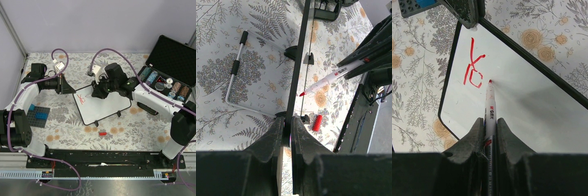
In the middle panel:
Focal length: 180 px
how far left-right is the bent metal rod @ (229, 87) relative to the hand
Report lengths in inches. left: 4.1 in
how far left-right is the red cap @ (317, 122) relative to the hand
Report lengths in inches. right: 2.4 in
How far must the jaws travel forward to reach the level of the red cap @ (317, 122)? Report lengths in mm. 143 mm
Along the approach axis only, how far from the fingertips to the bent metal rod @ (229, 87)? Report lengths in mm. 125 mm
